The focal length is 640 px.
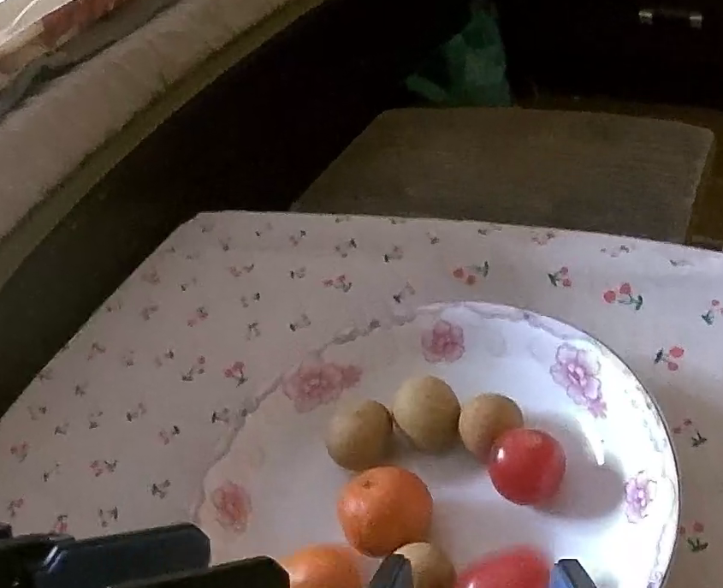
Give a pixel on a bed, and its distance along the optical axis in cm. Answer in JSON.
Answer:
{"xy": [1, 44], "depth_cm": 38.9}

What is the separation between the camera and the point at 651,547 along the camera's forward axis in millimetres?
169

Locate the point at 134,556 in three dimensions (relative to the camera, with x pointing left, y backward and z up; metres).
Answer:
(0.070, -0.170, -0.073)

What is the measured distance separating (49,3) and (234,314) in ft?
1.004

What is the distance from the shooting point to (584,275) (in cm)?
29.8

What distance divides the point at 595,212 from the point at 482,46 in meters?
0.629

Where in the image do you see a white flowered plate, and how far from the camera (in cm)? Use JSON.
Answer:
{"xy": [268, 430], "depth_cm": 26.7}

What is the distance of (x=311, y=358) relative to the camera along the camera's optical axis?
280 millimetres

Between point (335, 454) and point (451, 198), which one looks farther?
point (451, 198)

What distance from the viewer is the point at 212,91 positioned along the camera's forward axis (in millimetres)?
537

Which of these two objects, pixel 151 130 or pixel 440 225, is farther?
pixel 151 130

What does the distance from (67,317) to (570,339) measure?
0.354 meters

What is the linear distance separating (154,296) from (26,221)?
0.378 feet

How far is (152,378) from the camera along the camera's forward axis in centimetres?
35.9

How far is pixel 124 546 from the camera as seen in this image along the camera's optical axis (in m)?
0.168

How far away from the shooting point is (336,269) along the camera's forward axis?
0.376m

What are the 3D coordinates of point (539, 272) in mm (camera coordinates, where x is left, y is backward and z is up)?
(-88, -310, 12)

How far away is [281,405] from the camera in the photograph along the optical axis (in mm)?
273

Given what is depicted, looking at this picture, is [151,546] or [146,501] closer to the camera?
[151,546]
